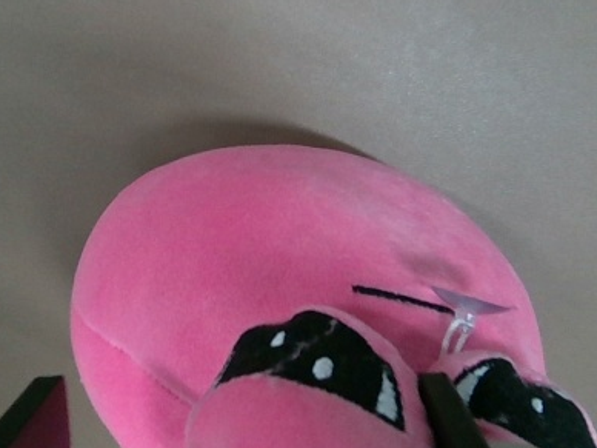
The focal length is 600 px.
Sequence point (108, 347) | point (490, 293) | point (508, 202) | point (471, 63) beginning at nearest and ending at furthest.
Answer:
point (108, 347), point (490, 293), point (471, 63), point (508, 202)

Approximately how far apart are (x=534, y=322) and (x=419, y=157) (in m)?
0.09

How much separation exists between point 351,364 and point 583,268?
202 mm

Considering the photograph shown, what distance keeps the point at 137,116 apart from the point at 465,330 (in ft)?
0.56

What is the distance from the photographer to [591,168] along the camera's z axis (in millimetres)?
284

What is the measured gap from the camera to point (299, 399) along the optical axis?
0.14 m

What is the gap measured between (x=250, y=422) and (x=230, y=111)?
169 millimetres

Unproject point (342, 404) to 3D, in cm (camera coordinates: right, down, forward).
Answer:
(0.9, 3.9, 13.4)

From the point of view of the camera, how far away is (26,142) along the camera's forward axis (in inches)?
10.82

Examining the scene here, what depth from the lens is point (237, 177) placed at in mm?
238

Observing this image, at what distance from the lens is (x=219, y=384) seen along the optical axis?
149mm

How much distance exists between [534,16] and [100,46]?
0.20m

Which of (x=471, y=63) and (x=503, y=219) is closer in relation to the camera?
(x=471, y=63)

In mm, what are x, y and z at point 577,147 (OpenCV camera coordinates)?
(131, -37, 281)

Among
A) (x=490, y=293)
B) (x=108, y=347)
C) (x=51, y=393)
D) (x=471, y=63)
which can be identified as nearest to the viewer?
(x=51, y=393)

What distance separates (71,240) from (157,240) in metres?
0.09

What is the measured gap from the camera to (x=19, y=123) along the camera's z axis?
272 millimetres

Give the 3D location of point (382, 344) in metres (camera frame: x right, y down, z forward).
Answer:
(0.021, 0.030, 0.155)

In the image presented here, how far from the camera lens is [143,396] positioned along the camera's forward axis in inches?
8.62

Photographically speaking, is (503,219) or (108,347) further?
(503,219)

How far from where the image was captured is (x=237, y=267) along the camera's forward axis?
21.4 centimetres

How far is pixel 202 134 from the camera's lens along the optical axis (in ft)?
0.90

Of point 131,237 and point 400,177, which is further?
point 400,177
